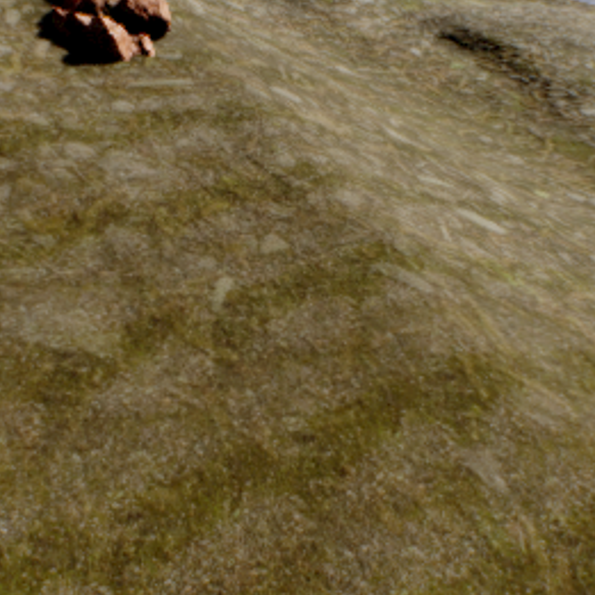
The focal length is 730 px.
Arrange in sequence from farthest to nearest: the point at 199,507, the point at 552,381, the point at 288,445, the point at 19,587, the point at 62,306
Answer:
the point at 552,381
the point at 62,306
the point at 288,445
the point at 199,507
the point at 19,587

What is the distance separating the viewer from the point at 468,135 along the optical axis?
97.0 ft

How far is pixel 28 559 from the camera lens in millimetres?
9864

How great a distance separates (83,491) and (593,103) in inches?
1194

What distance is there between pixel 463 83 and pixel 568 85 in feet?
16.4

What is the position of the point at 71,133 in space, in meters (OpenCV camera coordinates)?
(-5.29, -3.85, 16.61)

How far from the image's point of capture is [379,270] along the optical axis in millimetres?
15004

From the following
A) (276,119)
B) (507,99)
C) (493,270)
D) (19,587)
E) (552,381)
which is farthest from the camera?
(507,99)

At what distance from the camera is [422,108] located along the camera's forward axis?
31231 millimetres

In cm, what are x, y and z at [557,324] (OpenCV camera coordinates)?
(571, 57, 1652)

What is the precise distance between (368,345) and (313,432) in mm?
2258

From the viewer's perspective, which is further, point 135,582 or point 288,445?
point 288,445

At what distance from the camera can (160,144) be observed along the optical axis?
56.0ft

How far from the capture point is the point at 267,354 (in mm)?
13083

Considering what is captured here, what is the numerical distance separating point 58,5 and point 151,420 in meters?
14.9

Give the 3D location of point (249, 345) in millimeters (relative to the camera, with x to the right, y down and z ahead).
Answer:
(-893, 839, 13176)

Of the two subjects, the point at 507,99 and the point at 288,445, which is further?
the point at 507,99

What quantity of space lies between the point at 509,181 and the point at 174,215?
14668 millimetres

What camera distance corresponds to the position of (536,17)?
4080cm

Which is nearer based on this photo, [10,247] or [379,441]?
[379,441]

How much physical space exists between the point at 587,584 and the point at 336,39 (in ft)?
102

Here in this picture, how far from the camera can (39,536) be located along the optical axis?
33.2 feet

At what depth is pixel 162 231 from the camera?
14.9 meters
